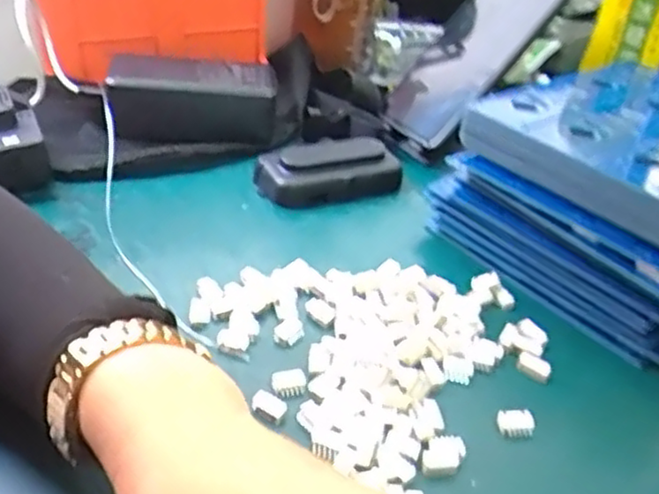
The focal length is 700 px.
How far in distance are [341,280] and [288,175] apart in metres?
0.114

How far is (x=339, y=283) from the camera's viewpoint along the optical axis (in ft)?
1.367

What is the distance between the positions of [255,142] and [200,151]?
5.9cm

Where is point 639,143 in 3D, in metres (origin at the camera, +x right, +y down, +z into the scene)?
(0.178, -0.060, 0.420)

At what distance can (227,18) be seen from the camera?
61.9 centimetres

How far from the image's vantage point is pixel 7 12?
54.6cm

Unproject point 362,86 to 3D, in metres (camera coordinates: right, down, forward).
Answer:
(0.027, -0.138, 0.602)

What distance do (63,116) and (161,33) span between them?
0.125 metres

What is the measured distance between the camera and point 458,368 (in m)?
0.373

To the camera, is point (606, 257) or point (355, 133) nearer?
point (606, 257)

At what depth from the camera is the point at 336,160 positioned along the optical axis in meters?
0.516

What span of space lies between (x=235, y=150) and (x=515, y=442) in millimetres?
300

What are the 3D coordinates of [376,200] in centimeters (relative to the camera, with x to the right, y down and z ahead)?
(3.5, -3.5, 52.9)

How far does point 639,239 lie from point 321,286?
0.172 m

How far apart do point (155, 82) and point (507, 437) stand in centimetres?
35.8

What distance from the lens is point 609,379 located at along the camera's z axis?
390mm

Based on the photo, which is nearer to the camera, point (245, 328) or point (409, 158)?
point (245, 328)

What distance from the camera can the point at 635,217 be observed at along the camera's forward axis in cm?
37.5

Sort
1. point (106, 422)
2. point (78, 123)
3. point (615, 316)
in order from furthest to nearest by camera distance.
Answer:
1. point (78, 123)
2. point (615, 316)
3. point (106, 422)

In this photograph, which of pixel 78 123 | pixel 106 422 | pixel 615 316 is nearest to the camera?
pixel 106 422

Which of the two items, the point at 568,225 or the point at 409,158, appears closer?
the point at 568,225

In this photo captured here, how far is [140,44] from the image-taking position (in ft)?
1.968

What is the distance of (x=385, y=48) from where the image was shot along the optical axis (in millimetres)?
682
